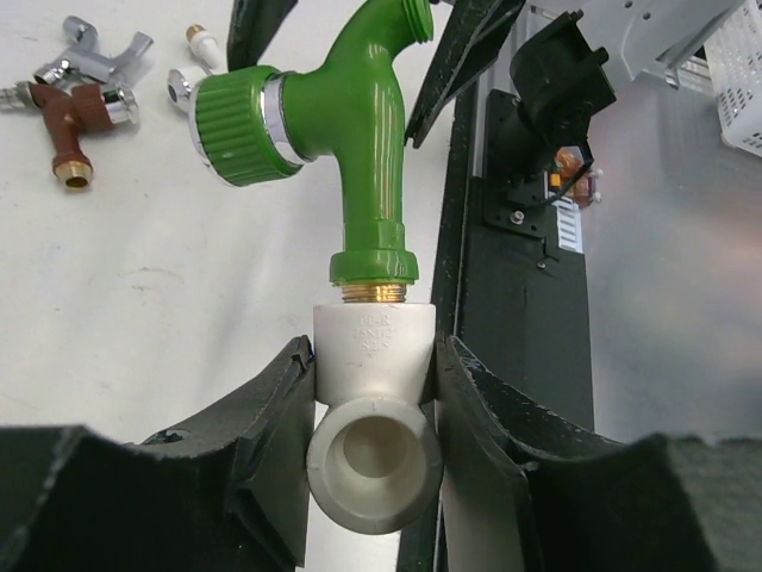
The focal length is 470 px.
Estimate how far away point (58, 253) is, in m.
0.352
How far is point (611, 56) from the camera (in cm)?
37.5
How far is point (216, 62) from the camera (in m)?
0.445
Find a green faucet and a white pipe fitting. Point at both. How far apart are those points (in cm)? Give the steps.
Green faucet: at (263, 122), depth ~ 15.0 cm
White pipe fitting: at (374, 458), depth ~ 12.5 cm
Difference in the image plane ~ 10.6 cm
Depth difference = 15.0 - 12.5 = 2.5 cm
Total distance = sqrt(difference in the image plane**2 + depth difference**2) = sqrt(10.6**2 + 2.5**2) = 10.9 cm
